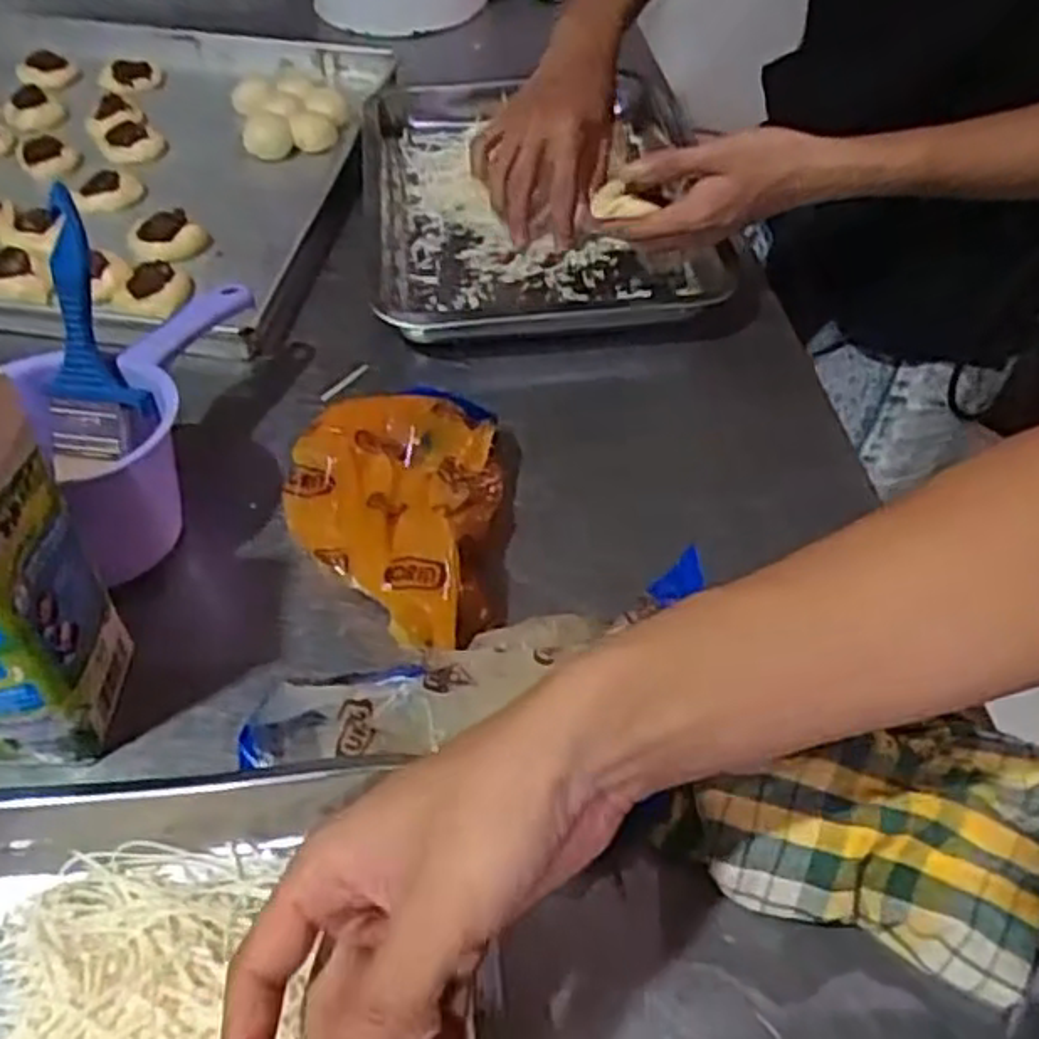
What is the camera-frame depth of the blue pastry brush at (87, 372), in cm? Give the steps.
Edges: (62, 182), (84, 458)
Physical size parallel to the image plane: about 15.0 cm
Size in the image = sqrt((84 - 62)^2 + (458 - 182)^2) = 277 px
Focal length: about 990 px
Distance = focal length * physical size / size in the image = 990 * 15.0 / 277 = 53.6 cm
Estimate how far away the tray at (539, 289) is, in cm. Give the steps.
Edges: (373, 247), (732, 247)
Physical size parallel to the image plane: about 29.0 cm
Size in the image = 732 - 373 = 359 px
Distance = focal length * physical size / size in the image = 990 * 29.0 / 359 = 80.0 cm
